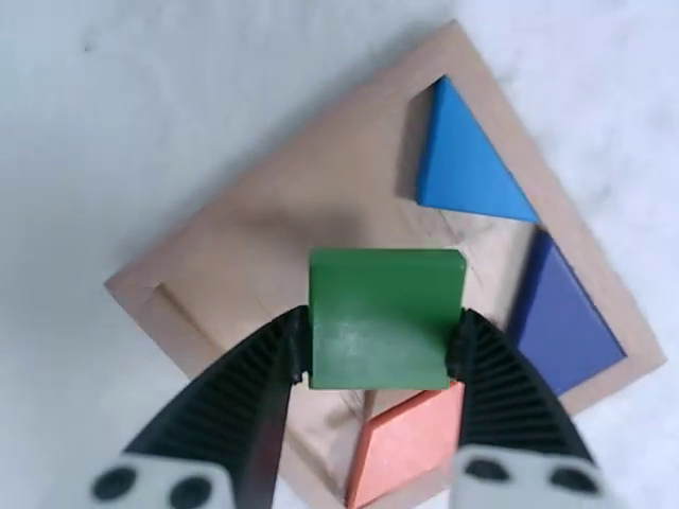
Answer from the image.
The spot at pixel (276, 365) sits 10.2 cm from the camera.
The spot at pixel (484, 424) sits 8.7 cm from the camera.
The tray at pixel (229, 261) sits 14.0 cm from the camera.
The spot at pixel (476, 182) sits 12.7 cm from the camera.
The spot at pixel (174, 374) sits 15.2 cm from the camera.
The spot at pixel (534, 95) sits 13.1 cm from the camera.
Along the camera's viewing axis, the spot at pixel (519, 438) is 8.3 cm out.
